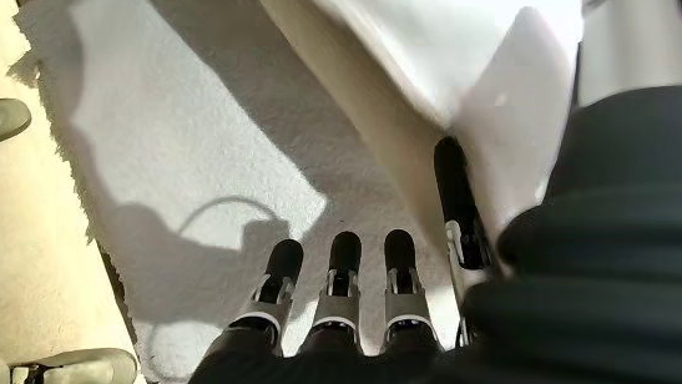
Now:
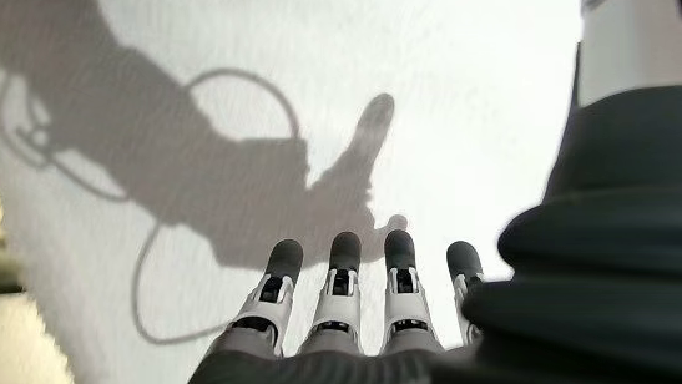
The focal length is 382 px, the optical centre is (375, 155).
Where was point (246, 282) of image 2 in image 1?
hidden
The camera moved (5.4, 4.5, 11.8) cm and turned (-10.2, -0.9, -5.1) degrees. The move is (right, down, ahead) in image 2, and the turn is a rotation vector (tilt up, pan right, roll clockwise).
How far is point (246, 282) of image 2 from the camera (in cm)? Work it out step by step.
Same point in image 1: hidden, so can't triangulate
Estimated depth ≈ 25.7 cm
